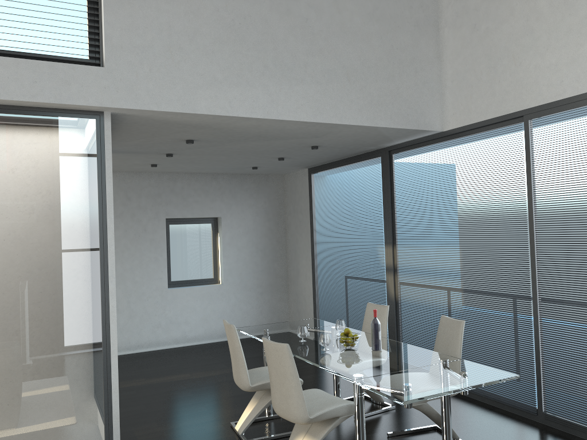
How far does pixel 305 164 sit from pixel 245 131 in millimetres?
2625

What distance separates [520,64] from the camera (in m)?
4.44

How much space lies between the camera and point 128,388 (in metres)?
5.78

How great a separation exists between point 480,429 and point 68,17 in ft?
15.3

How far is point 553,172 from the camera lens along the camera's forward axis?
419 cm

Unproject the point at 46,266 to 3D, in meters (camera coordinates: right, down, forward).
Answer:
(-1.81, 0.34, 3.73)

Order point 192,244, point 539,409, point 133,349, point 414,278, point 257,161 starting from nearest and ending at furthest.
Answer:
point 539,409
point 414,278
point 257,161
point 133,349
point 192,244

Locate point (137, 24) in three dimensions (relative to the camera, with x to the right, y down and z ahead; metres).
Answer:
(-1.21, -1.51, 3.94)

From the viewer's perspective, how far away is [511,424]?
4.34 meters

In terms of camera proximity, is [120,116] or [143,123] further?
[143,123]

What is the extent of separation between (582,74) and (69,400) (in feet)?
15.2

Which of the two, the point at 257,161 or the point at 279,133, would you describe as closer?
the point at 279,133

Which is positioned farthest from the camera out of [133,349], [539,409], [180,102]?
[133,349]

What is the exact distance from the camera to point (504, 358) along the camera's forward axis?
4.66 metres

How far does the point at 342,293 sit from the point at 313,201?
1525 mm

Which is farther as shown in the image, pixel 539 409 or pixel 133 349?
pixel 133 349

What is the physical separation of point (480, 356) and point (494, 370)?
5.42 feet

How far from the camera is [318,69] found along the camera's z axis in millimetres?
4653

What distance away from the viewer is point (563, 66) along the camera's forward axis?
4.09 meters

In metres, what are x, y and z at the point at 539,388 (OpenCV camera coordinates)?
(2.11, 1.44, 4.35)

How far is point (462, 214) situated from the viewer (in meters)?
5.13

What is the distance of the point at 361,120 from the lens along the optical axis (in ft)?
15.9

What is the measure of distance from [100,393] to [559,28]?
15.2 feet
